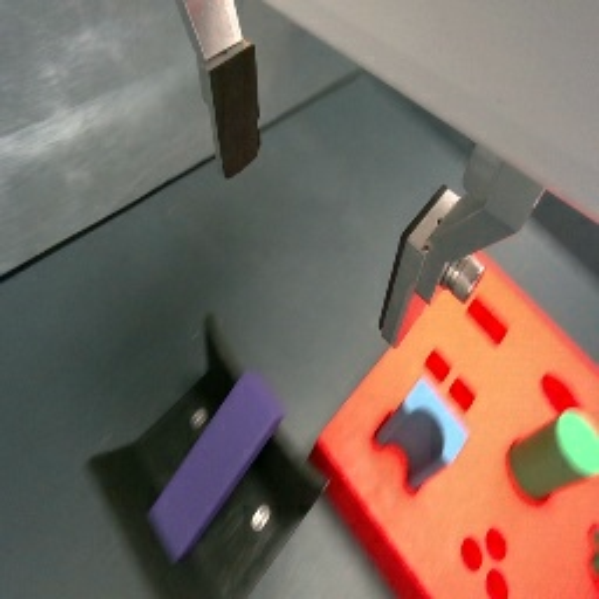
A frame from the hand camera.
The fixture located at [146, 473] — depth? Its depth is about 27.2 centimeters.
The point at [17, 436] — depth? Its depth is about 27.7 centimeters.
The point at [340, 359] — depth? Its depth is about 35.0 centimeters.
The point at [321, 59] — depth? Its depth is about 51.7 centimeters.
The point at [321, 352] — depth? Its depth is about 35.0 centimeters.
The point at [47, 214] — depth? Its depth is about 33.9 centimeters.
